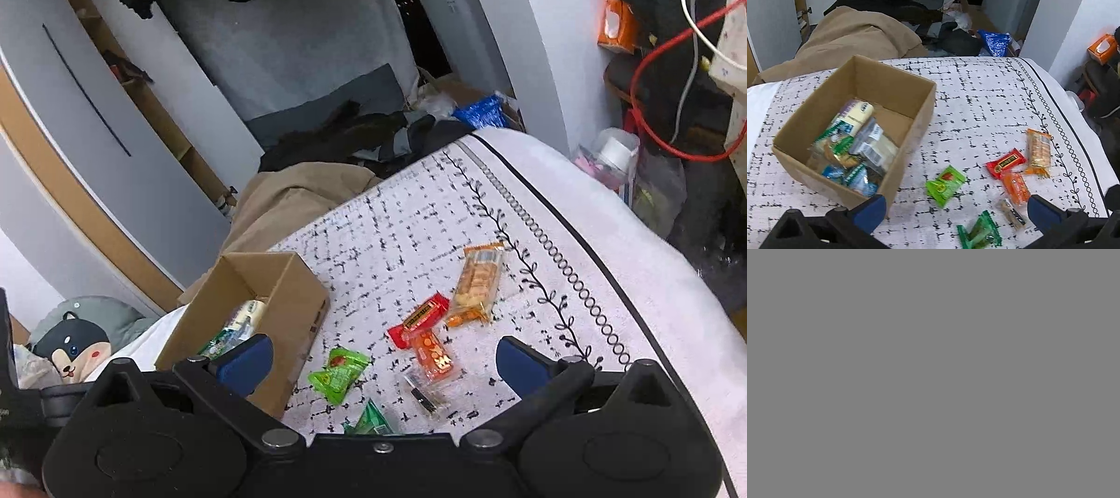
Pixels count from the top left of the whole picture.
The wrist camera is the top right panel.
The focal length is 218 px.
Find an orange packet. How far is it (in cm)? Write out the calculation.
Pixel: (1016, 187)
Edge pixels: (1007, 170), (1024, 204)
Apparent span = √((1024 - 1007)² + (204 - 170)²) = 38 px
Actual span ≈ 5.7 cm
Distance = focal length × actual span / apparent span = 218 × 5.7 / 38 = 32.7 cm
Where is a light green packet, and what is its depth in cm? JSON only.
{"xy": [945, 185], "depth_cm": 29.4}
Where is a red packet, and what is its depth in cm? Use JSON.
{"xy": [1006, 163], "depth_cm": 33.8}
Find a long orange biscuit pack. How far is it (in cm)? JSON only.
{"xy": [1039, 152], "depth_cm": 34.8}
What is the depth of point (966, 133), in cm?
38.3
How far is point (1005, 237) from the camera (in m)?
0.28
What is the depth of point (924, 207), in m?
0.30
